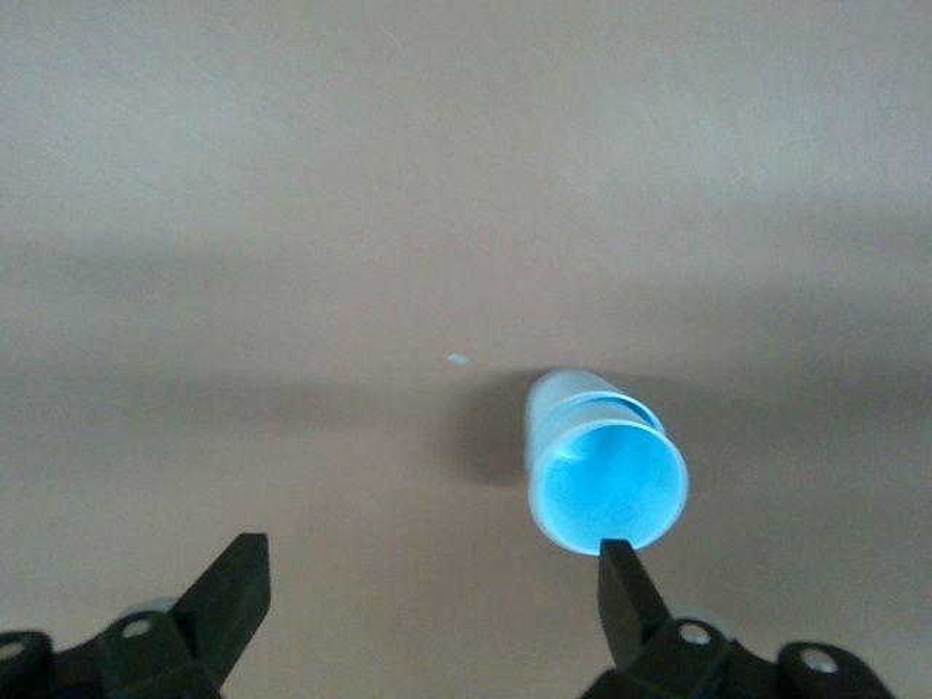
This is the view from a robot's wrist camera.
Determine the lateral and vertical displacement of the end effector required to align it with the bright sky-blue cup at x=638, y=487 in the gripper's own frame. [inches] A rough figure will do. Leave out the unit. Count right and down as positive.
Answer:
4, 1
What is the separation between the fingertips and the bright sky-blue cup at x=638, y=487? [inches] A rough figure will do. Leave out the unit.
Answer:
7
